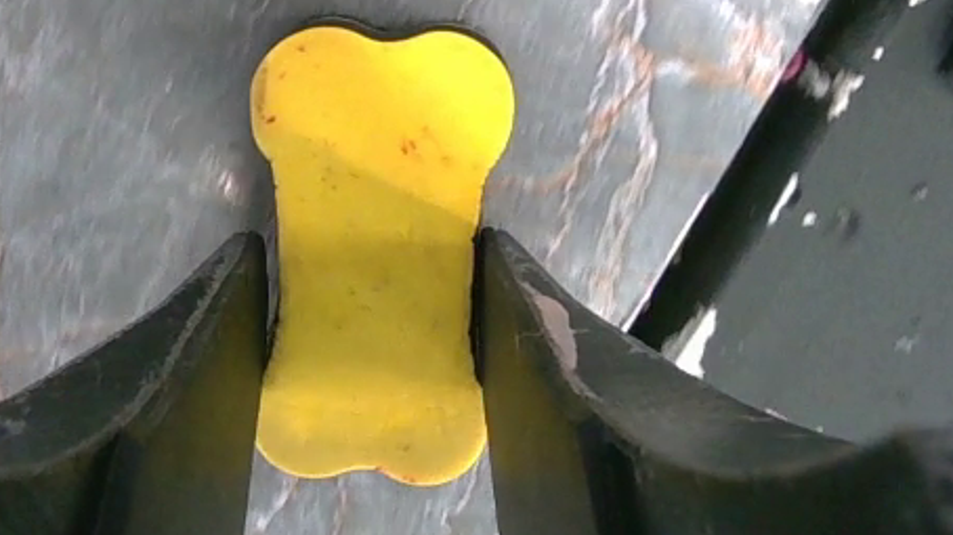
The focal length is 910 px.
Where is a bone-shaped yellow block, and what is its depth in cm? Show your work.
Pixel: (383, 116)
Edges: (369, 469), (385, 41)
Size in the image = sqrt((385 - 369)^2 + (469 - 41)^2) = 428 px
Actual size ≈ 6.9 cm
Distance from the camera = focal length * actual size / size in the image = 910 * 6.9 / 428 = 14.7 cm
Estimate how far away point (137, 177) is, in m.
0.153
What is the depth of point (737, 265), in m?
0.153
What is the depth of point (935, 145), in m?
0.147
